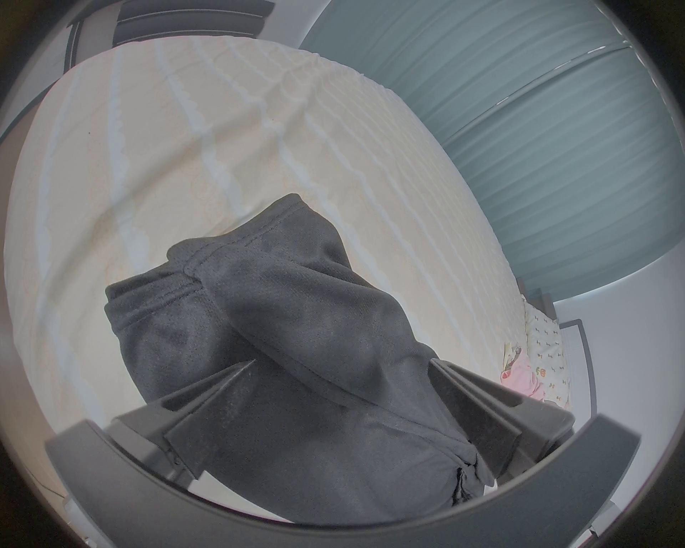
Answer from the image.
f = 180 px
How far off is pixel <289, 123> from pixel <198, 207>, in millimeters? Answer in JSON. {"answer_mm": 155}
Would you say pixel <198, 207> lies more than 260 mm from where the camera is? Answer in JSON. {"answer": false}
Which lies at the greater depth: pixel <317, 121> or pixel <197, 146>? Answer in JSON. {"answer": "pixel <317, 121>"}
Compared with pixel <379, 200>, is pixel <213, 168> closer to the camera? Answer in JSON. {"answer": true}
What's the distance from my viewpoint to pixel <289, 123>, in millimeters? Answer in JSON. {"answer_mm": 178}
